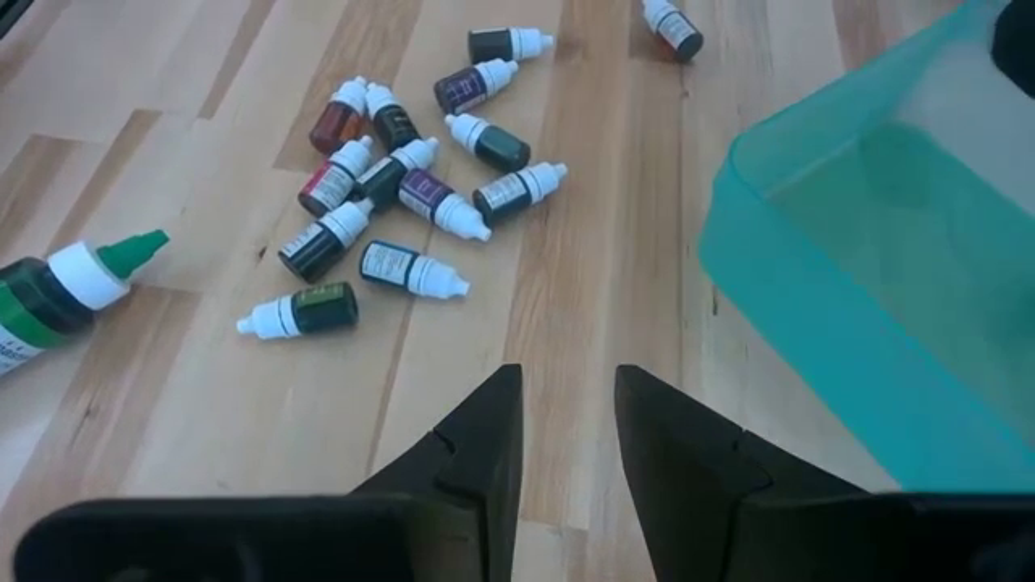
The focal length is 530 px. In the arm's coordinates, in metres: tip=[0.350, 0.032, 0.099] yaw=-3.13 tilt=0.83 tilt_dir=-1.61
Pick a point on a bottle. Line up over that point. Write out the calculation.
Bottle: at (55, 290)
Going straight down, the gripper lands at: (530, 469)
Gap right in the image: about -0.189 m
Gap up in the image: about 0.062 m
Image right, in the arm's axes = (cos(yaw), sin(yaw)) = (cos(-3.13), sin(-3.13)) = (-1.000, -0.012)
Image up, in the arm's axes = (-sin(yaw), cos(yaw)) = (0.012, -1.000)
Move = gap right * image right + gap up * image up = -0.189 * (-1.000, -0.012) + 0.062 * (0.012, -1.000) = (0.190, -0.060) m
Goal = tip + move = (0.350, 0.032) + (0.190, -0.060) = (0.540, -0.028) m
Length of the move = sqrt(0.190^2 + (-0.060)^2) = 0.199 m
Already lined up (within 0.02 m)? 0.199 >= 0.02, so no
